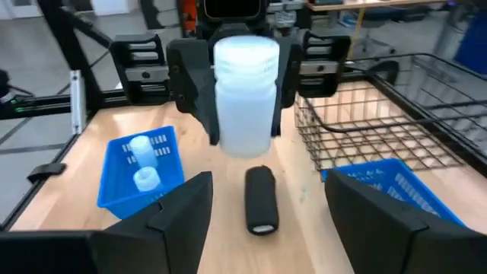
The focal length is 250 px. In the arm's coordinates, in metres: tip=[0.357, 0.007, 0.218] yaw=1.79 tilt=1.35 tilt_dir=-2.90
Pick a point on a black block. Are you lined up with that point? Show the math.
Black block: pixel (259, 199)
Going straight down, the gripper lands: below the picture
Error right in the picture ≈ -0.007 m
Error up in the picture ≈ 0.153 m
Picture right, in the arm's axes = (cos(yaw), sin(yaw)) = (cos(1.79), sin(1.79)) = (-0.217, 0.976)
Picture up, in the arm's axes = (-sin(yaw), cos(yaw)) = (-0.976, -0.217)
Move = error right × picture right + error up × picture up = -0.007 × (-0.217, 0.976) + 0.153 × (-0.976, -0.217) = (-0.148, -0.040) m
Target = tip + move = (0.357, 0.007) + (-0.148, -0.040) = (0.209, -0.033) m
Length of the move = √((-0.148)² + (-0.040)²) = 0.153 m
Lined up (within 0.02 m)? 0.153 ≥ 0.02, so no
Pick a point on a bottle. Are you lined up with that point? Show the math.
Bottle: pixel (245, 90)
Going straight down, the gripper lands: below the picture
Error right in the picture ≈ -0.007 m
Error up in the picture ≈ 0.027 m
Picture right, in the arm's axes = (cos(yaw), sin(yaw)) = (cos(1.79), sin(1.79)) = (-0.217, 0.976)
Picture up, in the arm's axes = (-sin(yaw), cos(yaw)) = (-0.976, -0.217)
Move = error right × picture right + error up × picture up = -0.007 × (-0.217, 0.976) + 0.027 × (-0.976, -0.217) = (-0.025, -0.013) m
Target = tip + move = (0.357, 0.007) + (-0.025, -0.013) = (0.332, -0.006) m
Length of the move = √((-0.025)² + (-0.013)²) = 0.028 m
Lined up (within 0.02 m)? 0.028 ≥ 0.02, so no
